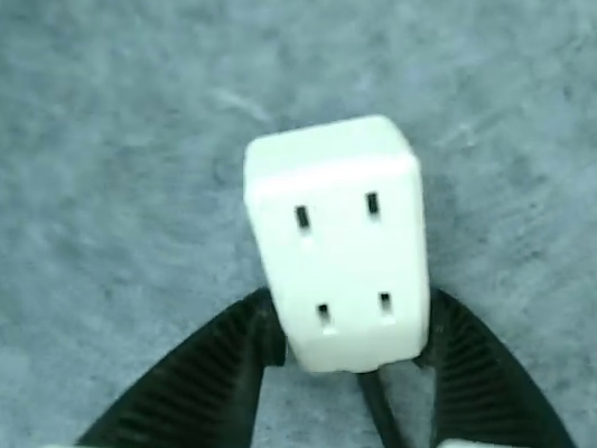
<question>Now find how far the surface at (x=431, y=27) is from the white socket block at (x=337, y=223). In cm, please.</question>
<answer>I get 4.0 cm.</answer>
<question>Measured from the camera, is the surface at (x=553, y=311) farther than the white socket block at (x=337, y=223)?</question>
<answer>yes</answer>
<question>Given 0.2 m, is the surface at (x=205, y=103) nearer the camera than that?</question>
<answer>yes</answer>
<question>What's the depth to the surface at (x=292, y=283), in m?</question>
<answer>Looks like 0.094 m.</answer>
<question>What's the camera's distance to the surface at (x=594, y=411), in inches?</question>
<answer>The depth is 5.0 in.</answer>
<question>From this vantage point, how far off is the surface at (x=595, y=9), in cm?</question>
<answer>8.7 cm, roughly.</answer>
